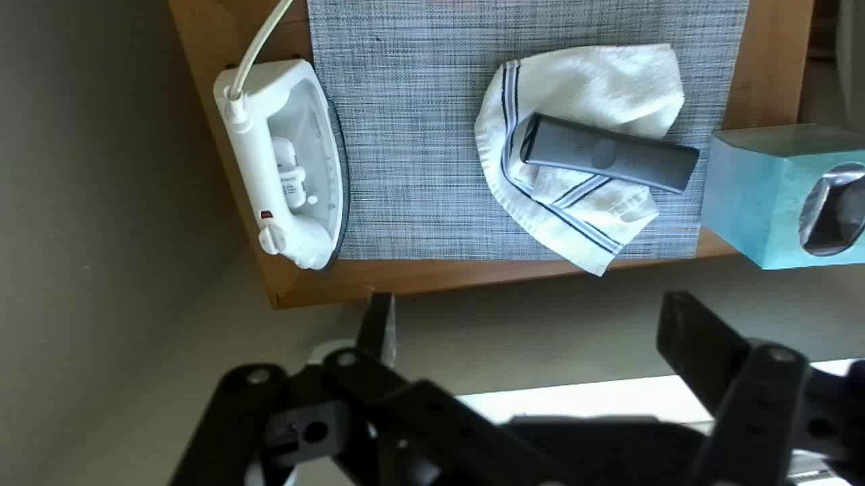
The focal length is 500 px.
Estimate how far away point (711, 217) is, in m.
0.57
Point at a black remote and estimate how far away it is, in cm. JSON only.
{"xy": [608, 154], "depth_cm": 51.3}
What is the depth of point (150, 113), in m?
0.84
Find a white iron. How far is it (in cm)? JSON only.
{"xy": [254, 163], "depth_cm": 45.8}
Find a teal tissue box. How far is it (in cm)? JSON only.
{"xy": [740, 203], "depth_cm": 51.7}
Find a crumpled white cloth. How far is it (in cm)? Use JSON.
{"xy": [588, 77], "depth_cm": 50.3}
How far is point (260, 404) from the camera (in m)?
0.10
